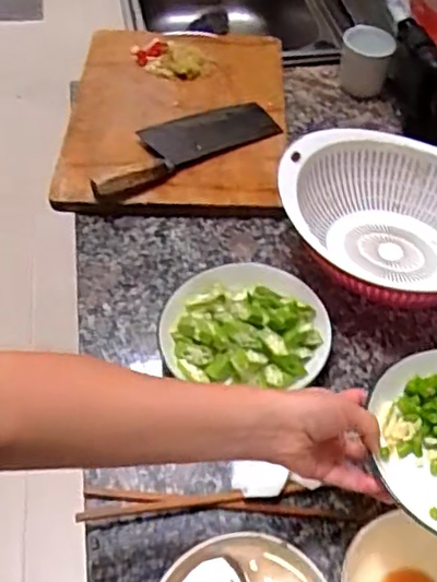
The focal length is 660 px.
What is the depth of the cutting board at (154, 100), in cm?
94.6
